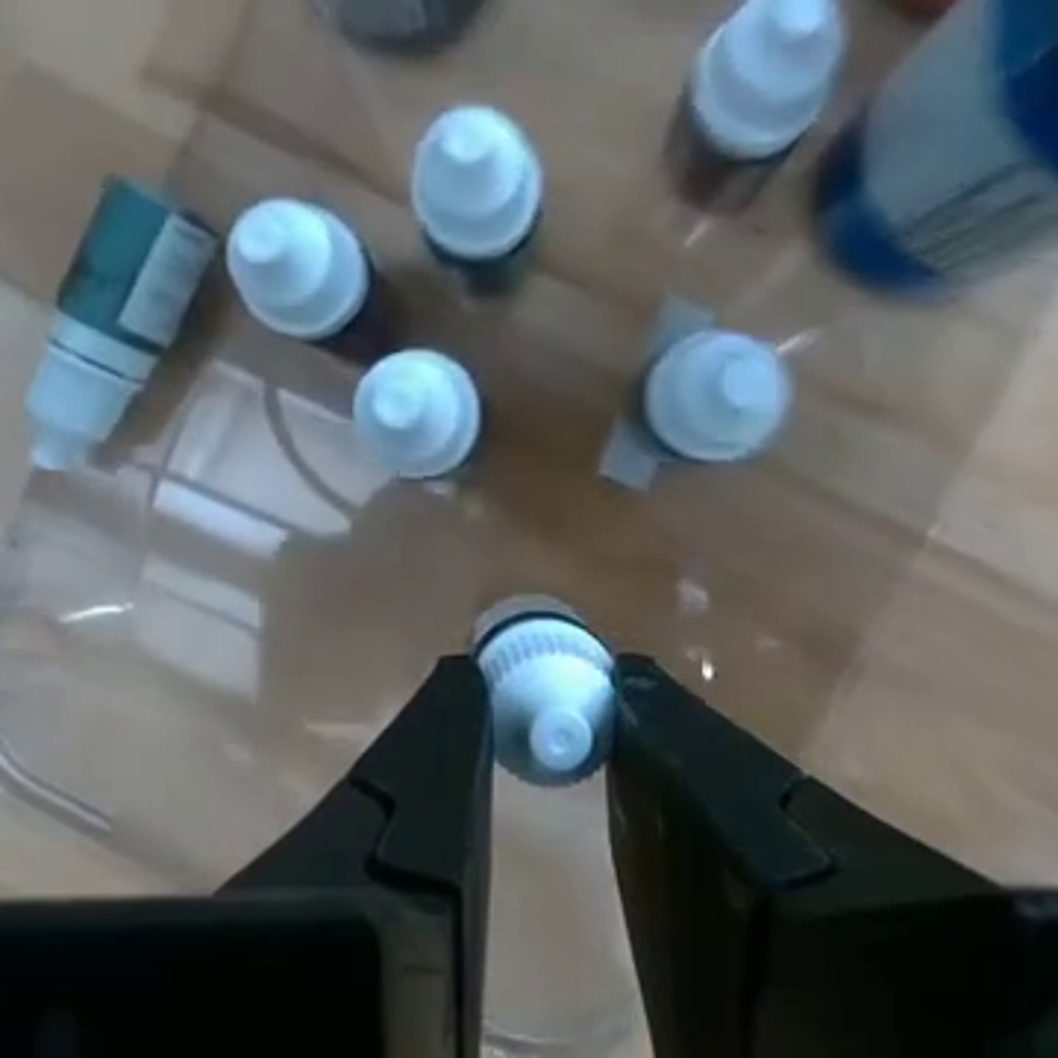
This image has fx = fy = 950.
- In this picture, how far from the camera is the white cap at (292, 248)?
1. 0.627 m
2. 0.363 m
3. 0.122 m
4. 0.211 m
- 3. 0.122 m
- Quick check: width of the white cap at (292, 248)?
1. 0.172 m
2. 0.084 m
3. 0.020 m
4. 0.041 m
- 3. 0.020 m
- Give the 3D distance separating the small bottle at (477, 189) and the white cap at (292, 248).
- 0.025 m.
